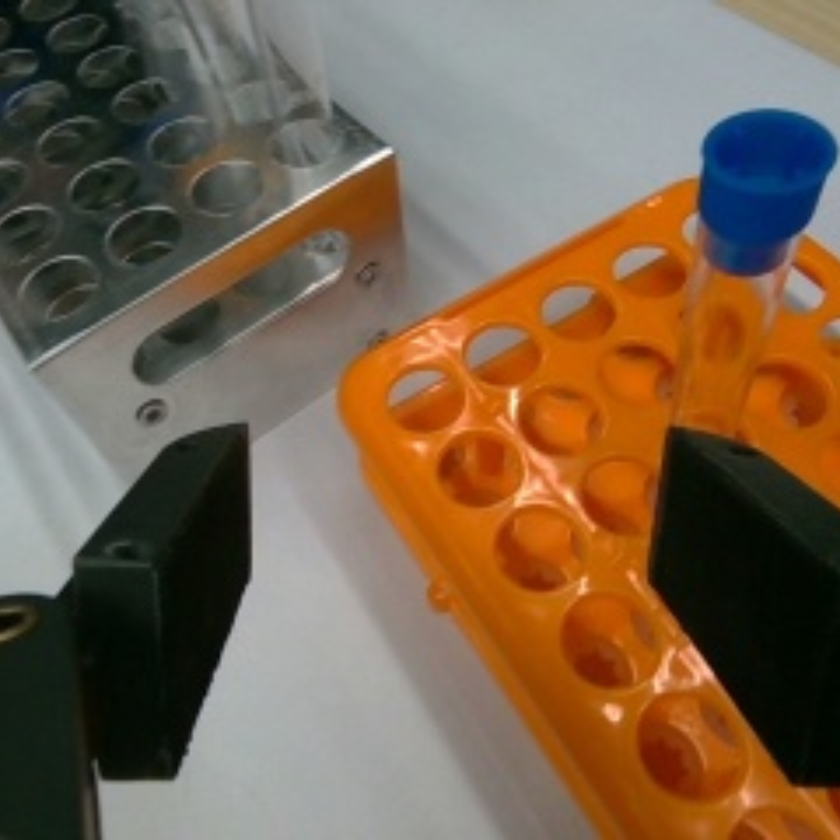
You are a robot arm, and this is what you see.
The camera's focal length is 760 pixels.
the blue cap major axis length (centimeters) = 2.2
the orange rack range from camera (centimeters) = 17.6
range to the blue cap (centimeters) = 10.2
